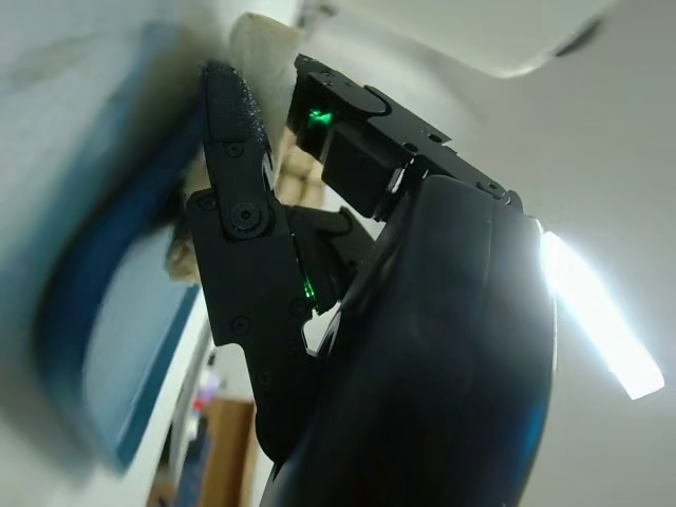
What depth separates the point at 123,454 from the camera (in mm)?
177

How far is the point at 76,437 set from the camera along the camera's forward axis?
133 millimetres

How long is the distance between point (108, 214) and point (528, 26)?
0.739ft

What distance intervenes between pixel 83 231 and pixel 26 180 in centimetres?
3.0

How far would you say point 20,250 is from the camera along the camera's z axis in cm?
7.1

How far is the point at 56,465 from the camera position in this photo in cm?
12.2

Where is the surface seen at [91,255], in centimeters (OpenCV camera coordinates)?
(-6.4, 0.2, 8.6)

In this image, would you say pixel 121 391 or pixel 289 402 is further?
pixel 121 391

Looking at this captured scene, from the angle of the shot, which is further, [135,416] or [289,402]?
[135,416]

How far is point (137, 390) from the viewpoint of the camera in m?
0.201

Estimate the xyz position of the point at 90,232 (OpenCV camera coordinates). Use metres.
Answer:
(-0.068, -0.004, 0.091)

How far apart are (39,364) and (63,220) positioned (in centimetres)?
4.4

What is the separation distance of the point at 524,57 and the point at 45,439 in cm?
29.6

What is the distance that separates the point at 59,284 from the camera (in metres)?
0.085

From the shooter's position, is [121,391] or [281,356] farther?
[121,391]

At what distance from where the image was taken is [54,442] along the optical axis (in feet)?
0.373

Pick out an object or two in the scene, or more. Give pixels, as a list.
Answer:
- bread (299,177)

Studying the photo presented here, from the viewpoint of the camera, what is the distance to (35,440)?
0.327 ft
